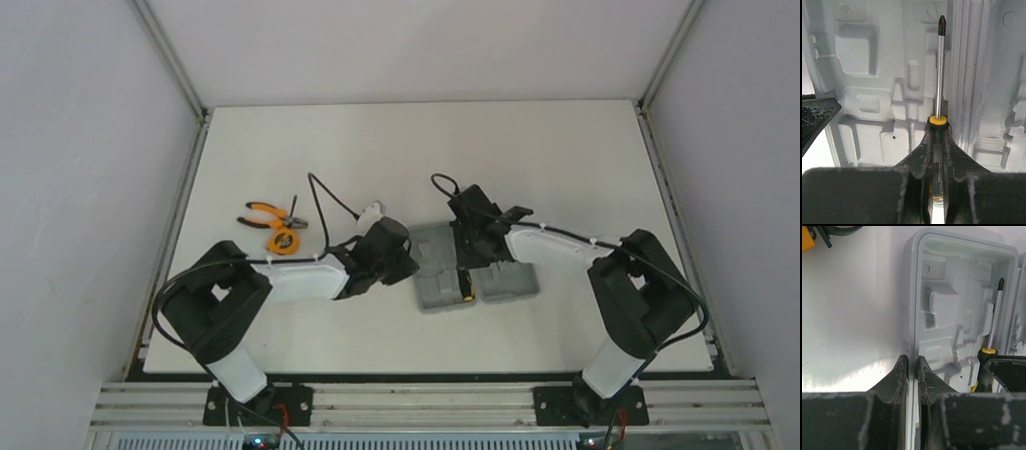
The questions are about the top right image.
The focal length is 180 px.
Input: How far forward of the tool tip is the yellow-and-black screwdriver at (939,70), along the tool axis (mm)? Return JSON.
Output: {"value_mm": 19}
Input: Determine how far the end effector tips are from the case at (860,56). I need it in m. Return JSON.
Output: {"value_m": 0.086}
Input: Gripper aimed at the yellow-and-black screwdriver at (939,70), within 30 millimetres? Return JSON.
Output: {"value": false}
